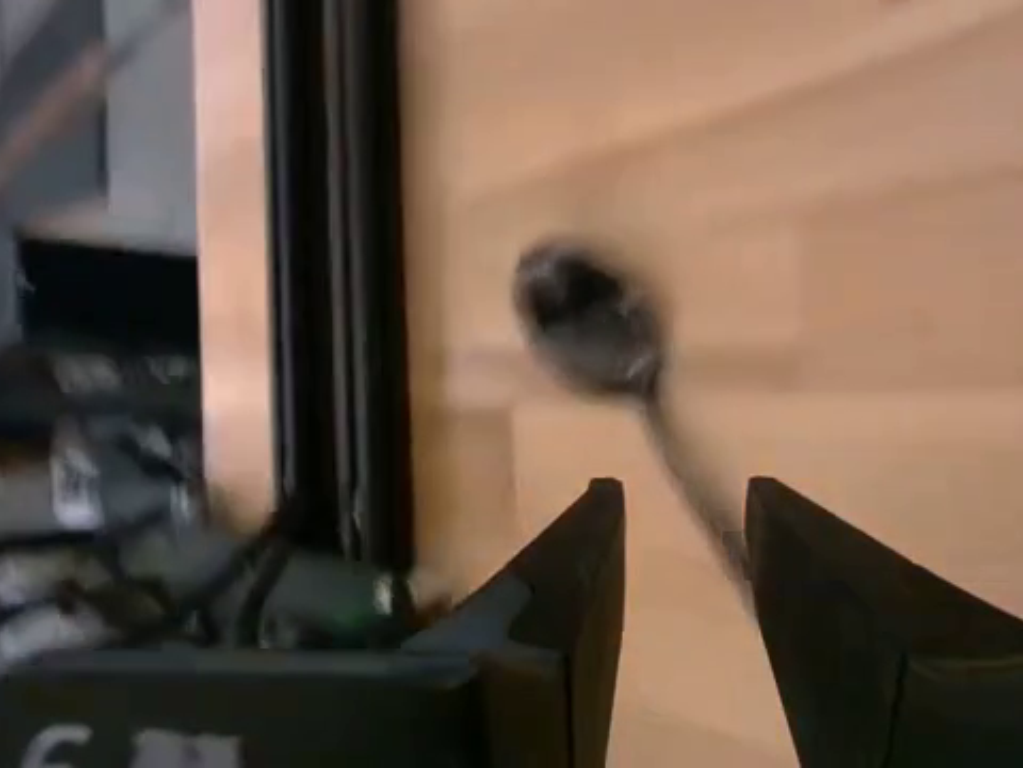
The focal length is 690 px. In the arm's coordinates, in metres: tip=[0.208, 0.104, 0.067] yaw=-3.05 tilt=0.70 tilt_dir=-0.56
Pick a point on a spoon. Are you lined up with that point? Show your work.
Spoon: pixel (610, 344)
Where the gripper would land if lowered straight down: (847, 476)
Error right in the picture ≈ -0.077 m
Error up in the picture ≈ 0.041 m
Picture right, in the arm's axes = (cos(yaw), sin(yaw)) = (cos(-3.05), sin(-3.05)) = (-0.996, -0.091)
Picture up, in the arm's axes = (-sin(yaw), cos(yaw)) = (0.091, -0.996)
Move = error right × picture right + error up × picture up = -0.077 × (-0.996, -0.091) + 0.041 × (0.091, -0.996) = (0.080, -0.034) m
New position = tip + move = (0.208, 0.104) + (0.080, -0.034) = (0.288, 0.070) m
Length of the move = √(0.080² + (-0.034)²) = 0.087 m
Lined up (within 0.02 m)? 0.087 ≥ 0.02, so no
